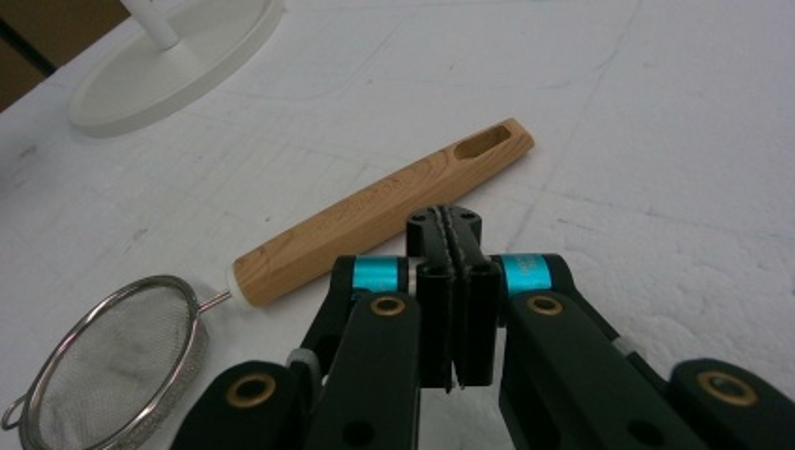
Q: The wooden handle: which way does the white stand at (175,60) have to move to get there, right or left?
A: Right.
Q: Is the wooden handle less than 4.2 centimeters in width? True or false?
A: True.
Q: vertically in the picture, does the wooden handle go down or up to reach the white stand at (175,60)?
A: Up.
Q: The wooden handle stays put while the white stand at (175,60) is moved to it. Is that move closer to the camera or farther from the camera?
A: Closer.
